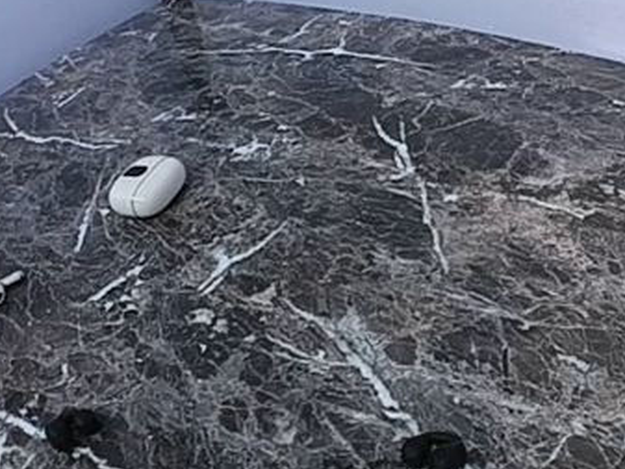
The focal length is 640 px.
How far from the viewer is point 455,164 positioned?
398 mm

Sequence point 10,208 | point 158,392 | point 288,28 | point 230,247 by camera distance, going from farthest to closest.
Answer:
point 288,28, point 10,208, point 230,247, point 158,392

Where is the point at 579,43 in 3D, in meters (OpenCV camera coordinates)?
(0.236, -0.171, 0.515)

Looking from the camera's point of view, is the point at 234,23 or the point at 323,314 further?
the point at 234,23

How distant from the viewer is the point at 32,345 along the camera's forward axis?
34.6 cm

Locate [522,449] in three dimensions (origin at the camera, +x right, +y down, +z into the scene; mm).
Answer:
(86, 89, 242)

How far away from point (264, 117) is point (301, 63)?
0.304ft

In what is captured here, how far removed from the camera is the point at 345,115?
18.49 inches

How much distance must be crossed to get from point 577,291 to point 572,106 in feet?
0.605

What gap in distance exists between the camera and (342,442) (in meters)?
0.263

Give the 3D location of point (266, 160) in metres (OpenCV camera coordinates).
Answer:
(-0.032, -0.052, 0.442)

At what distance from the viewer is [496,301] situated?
0.305m

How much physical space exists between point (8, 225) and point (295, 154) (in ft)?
0.747

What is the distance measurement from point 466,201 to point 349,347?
12.4 cm

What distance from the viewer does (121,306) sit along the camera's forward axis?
35.7 cm

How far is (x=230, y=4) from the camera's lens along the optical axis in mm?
727

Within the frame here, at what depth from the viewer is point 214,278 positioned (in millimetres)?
359

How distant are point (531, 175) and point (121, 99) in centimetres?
38.8

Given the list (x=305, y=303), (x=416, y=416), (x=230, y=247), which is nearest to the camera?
(x=416, y=416)

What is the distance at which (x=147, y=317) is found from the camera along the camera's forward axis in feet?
1.135

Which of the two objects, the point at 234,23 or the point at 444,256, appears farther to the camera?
the point at 234,23

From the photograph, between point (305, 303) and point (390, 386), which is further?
point (305, 303)

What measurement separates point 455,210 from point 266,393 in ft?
0.513
